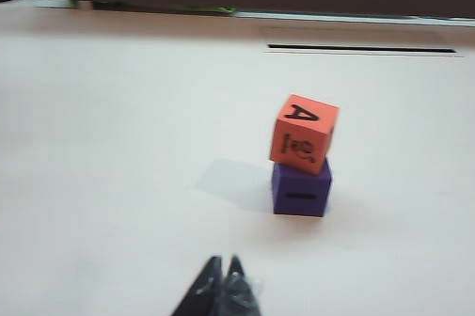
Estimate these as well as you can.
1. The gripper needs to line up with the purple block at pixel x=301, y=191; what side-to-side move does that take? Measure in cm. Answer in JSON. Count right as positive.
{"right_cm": 4.0}
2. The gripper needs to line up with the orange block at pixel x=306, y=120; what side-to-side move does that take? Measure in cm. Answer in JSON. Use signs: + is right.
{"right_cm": 4.3}
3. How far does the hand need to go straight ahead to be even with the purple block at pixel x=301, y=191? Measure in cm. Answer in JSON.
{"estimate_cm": 25.2}
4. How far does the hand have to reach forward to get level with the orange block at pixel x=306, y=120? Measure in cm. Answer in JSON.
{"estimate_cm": 27.0}
